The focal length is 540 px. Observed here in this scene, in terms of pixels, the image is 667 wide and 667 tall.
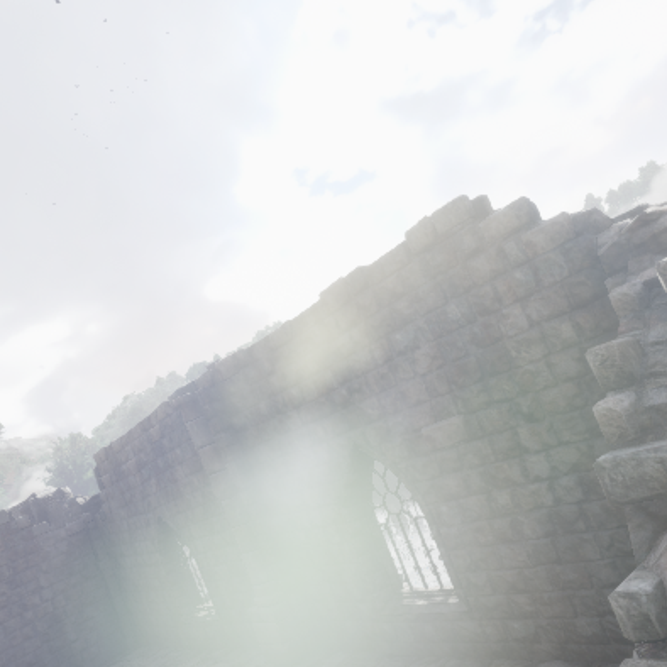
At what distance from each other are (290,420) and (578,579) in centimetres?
589

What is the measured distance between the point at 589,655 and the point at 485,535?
219 centimetres

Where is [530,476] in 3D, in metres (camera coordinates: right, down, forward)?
(2.88, 2.14, 7.88)

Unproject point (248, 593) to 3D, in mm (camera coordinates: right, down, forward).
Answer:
(-2202, 6706, 13080)

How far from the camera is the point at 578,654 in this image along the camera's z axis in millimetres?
7716

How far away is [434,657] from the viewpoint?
370 inches

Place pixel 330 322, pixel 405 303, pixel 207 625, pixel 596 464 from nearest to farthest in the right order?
pixel 596 464 < pixel 405 303 < pixel 330 322 < pixel 207 625

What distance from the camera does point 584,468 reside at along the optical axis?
7396mm

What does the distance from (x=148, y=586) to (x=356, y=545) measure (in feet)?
32.7

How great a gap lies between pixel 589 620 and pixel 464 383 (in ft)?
12.7

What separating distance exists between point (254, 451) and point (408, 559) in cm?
2405

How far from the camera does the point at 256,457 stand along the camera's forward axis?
12.0 meters

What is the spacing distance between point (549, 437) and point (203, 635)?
12.4 m

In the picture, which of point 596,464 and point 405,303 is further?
point 405,303

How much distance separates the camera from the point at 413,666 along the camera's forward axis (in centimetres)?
936

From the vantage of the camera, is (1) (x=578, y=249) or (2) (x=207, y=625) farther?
(2) (x=207, y=625)

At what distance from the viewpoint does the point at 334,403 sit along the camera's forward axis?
401 inches

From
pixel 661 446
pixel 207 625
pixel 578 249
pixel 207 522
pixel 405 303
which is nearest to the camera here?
pixel 661 446

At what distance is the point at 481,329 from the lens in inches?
320

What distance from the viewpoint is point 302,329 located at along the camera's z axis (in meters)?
10.4

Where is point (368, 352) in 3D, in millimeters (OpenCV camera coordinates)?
(585, 393, 9470)

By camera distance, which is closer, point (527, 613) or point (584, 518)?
point (584, 518)

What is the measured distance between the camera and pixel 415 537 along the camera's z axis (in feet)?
113
